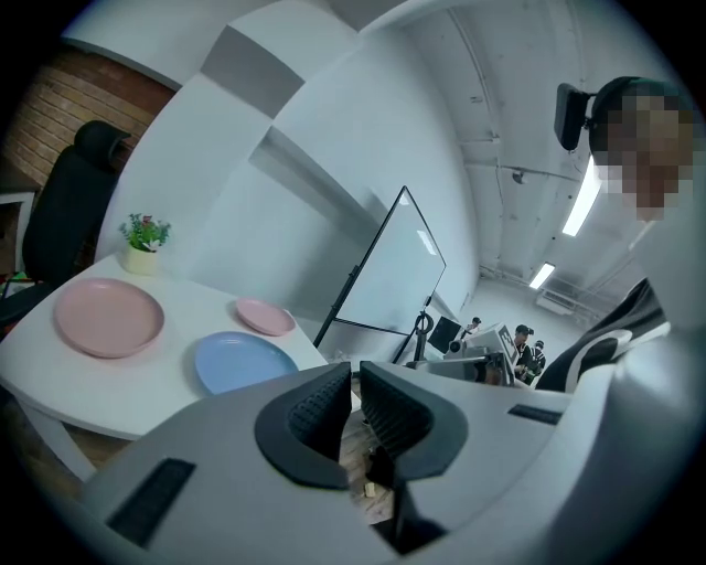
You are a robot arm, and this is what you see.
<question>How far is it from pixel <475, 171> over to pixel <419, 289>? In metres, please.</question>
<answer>1.931 m</answer>
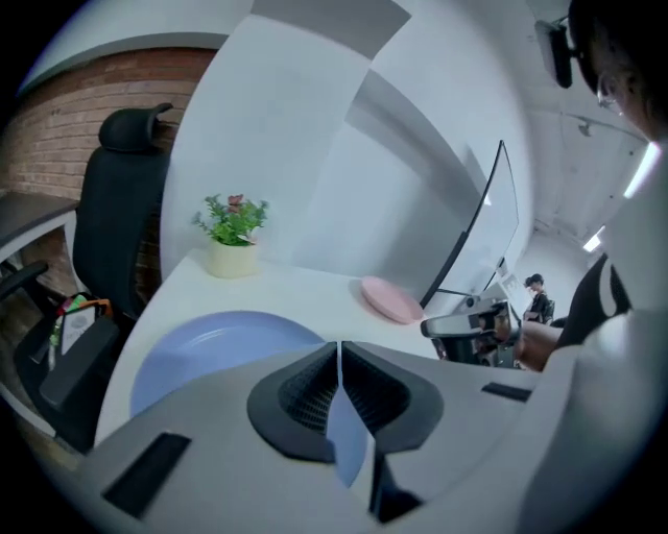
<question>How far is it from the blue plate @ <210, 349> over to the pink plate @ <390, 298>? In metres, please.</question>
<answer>0.561 m</answer>
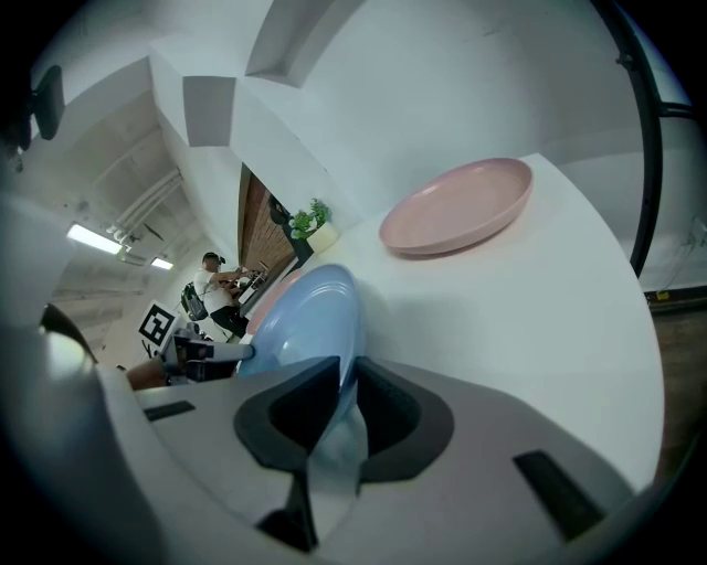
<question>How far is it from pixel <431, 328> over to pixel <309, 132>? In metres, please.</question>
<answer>0.594 m</answer>
